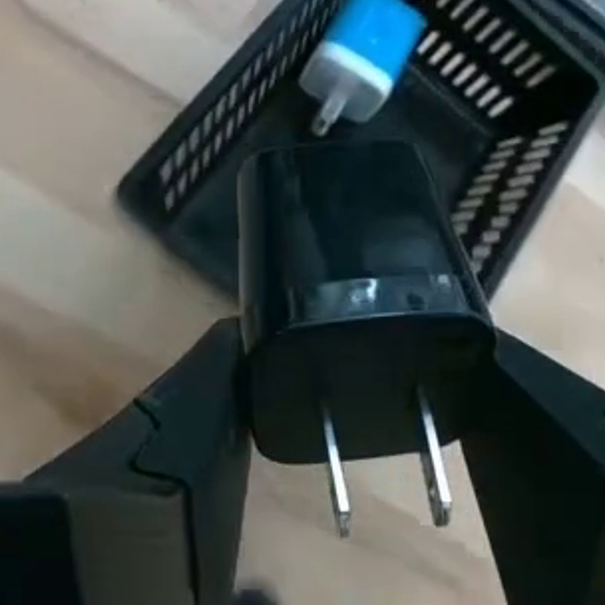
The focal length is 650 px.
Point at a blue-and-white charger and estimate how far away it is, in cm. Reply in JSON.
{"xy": [359, 44], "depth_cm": 23.7}
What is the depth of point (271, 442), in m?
0.092
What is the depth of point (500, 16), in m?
0.244
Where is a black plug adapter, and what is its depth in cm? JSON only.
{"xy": [349, 267], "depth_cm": 8.4}
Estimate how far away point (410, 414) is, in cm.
9.1
